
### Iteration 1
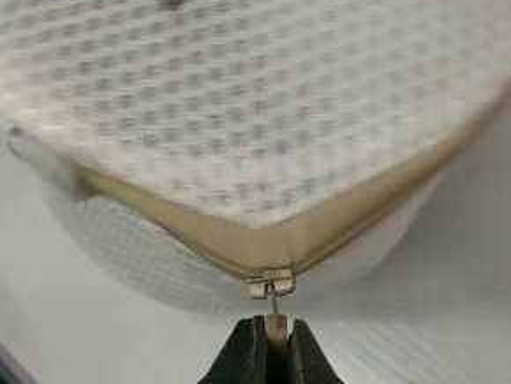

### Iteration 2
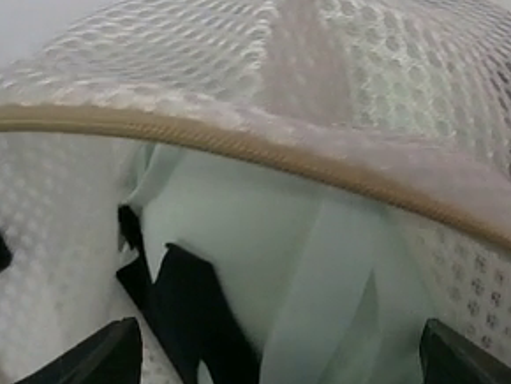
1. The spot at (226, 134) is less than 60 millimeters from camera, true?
Nope
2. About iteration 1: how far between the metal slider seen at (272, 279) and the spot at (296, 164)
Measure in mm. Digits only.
23
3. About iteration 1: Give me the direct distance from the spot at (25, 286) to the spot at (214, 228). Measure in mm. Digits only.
303
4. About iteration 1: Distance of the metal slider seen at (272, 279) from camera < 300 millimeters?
Yep
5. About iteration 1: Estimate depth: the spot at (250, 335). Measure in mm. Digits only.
132
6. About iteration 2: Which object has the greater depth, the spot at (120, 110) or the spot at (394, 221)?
spot at (394, 221)
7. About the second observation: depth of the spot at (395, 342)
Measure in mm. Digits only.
147
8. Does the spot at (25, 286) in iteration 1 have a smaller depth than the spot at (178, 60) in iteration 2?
Nope
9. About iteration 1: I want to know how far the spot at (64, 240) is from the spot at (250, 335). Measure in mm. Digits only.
289
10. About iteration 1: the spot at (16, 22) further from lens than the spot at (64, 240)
Nope
